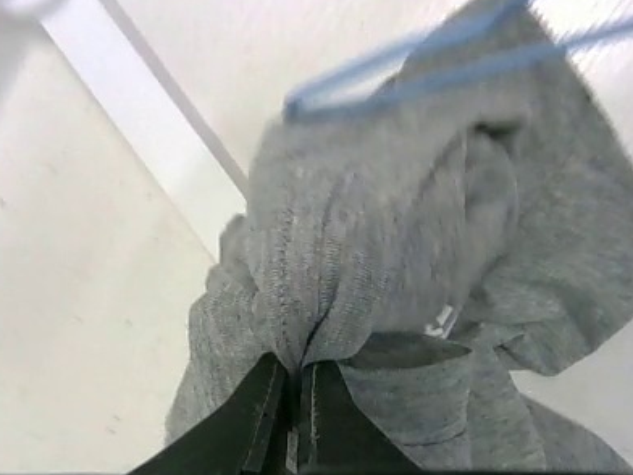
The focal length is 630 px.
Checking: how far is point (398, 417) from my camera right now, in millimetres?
Approximately 153 mm.
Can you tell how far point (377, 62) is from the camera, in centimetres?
It's about 28 cm away.
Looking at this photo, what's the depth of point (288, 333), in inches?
It's about 5 in away.
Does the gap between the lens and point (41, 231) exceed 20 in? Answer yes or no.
No
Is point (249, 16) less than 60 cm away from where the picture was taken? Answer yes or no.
Yes
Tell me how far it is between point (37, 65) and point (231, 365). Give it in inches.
About 9 in, straight-line.
